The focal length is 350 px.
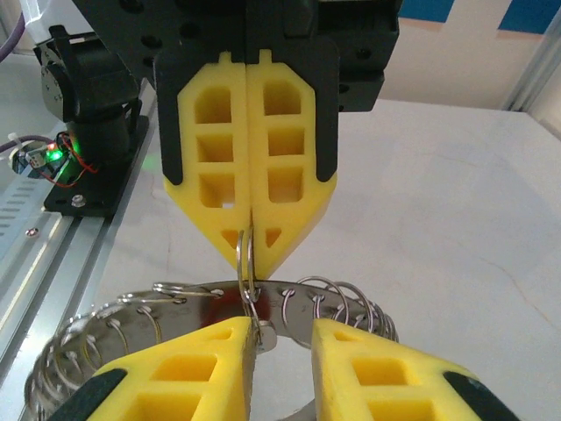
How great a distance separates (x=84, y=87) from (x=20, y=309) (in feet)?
0.652

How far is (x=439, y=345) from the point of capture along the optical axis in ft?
0.969

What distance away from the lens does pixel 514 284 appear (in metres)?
0.357

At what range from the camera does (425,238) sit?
1.282 ft

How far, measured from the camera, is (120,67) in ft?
1.095

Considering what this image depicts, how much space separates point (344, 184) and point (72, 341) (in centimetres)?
37.9

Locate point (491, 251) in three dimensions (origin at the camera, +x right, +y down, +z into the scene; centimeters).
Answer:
(24.2, 4.6, 38.9)

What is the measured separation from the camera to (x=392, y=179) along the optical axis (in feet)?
1.532

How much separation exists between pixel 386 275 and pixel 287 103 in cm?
28.0

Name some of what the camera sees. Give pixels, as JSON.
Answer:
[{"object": "flat silver band", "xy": [308, 299]}]

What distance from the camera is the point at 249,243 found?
101 mm

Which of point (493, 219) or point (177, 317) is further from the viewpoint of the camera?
point (493, 219)

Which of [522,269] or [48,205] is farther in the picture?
[522,269]

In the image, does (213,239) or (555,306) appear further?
(555,306)

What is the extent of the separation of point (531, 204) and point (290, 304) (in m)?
0.495

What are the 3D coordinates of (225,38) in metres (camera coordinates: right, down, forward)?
(-0.015, -0.049, 0.097)

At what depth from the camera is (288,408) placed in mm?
244

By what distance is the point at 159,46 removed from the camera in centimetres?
11.2
